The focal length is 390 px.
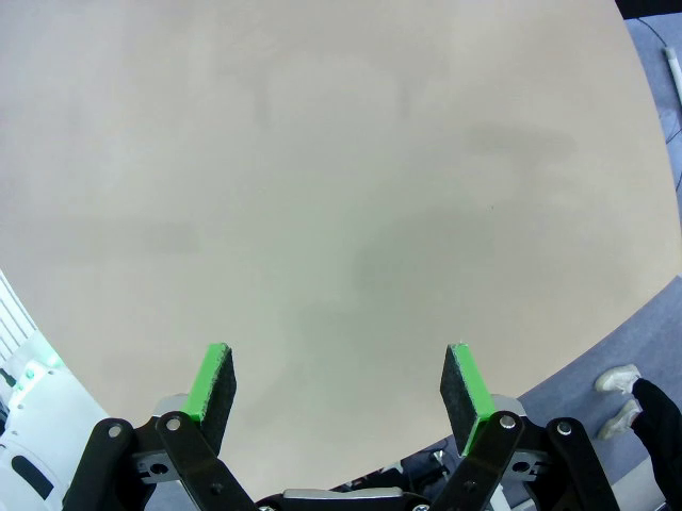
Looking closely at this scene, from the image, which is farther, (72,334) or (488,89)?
(72,334)

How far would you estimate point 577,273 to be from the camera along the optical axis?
0.300 m

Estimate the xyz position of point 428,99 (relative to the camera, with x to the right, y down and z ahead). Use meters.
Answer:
(0.060, -0.113, 0.245)

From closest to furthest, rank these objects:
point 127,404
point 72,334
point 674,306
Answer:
point 72,334
point 127,404
point 674,306

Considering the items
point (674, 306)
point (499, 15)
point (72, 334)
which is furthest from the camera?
point (674, 306)

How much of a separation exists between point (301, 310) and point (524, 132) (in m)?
0.218

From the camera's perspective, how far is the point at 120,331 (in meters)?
0.281

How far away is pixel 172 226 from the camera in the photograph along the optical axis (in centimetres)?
25.8

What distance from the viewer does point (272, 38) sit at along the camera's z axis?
0.223m

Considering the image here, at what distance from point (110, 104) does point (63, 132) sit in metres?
0.048

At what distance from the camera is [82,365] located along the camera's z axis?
0.289m

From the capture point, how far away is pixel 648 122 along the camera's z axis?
259 millimetres

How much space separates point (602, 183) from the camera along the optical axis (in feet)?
0.902

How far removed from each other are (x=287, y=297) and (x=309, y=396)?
0.094 m

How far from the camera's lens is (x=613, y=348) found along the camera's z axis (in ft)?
4.820

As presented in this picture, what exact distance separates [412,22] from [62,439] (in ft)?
2.096

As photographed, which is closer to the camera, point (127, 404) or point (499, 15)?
point (499, 15)

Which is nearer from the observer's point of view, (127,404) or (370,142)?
(370,142)

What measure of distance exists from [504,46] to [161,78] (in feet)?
0.810

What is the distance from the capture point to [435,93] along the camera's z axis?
244 mm

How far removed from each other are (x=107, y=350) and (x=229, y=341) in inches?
4.62

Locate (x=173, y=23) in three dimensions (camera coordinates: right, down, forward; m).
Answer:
(-0.117, -0.165, 0.211)

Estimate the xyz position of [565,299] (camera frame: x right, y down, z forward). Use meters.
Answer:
(0.202, 0.033, 0.307)
